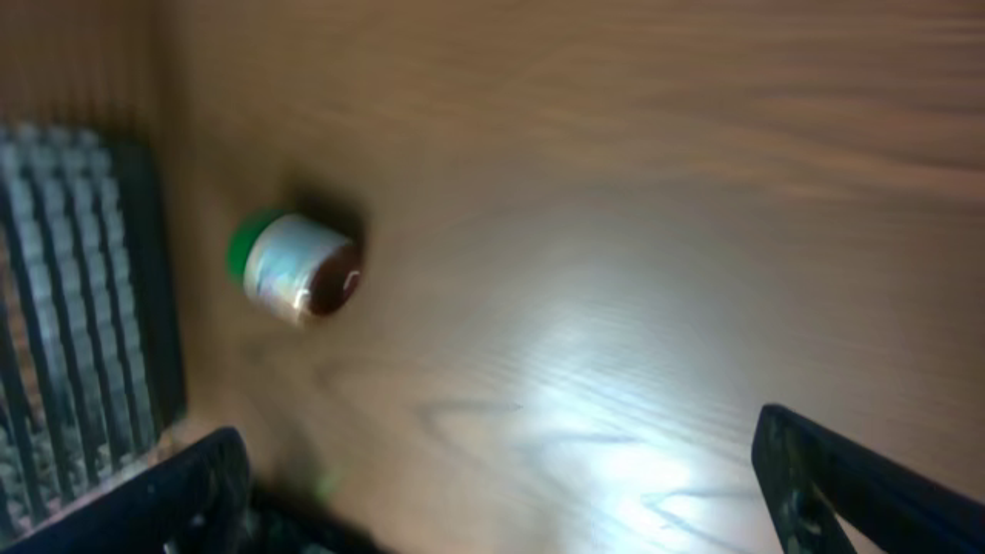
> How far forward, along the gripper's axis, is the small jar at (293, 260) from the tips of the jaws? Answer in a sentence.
To be level with the small jar at (293, 260), the gripper must still advance 10.4 inches.
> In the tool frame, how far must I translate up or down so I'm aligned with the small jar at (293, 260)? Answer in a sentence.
In gripper coordinates, the vertical correction needed to align with the small jar at (293, 260) is 2.8 inches down.
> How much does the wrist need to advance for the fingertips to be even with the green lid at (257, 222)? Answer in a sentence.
To be level with the green lid at (257, 222), the gripper must still advance 11.4 inches.
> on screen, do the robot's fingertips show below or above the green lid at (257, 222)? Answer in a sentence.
In the camera image, the robot's fingertips are below the green lid at (257, 222).
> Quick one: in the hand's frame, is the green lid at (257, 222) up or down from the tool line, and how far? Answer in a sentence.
For the arm to point straight at the green lid at (257, 222), its up/down shift in the gripper frame is 2.0 inches down.
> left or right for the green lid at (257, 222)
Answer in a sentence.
For alignment with the green lid at (257, 222), the direction of travel is left.
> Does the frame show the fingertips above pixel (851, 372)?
No.
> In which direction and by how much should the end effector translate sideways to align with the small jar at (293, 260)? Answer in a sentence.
I need to move sideways to line up with the small jar at (293, 260), and the move is 5.7 inches to the left.
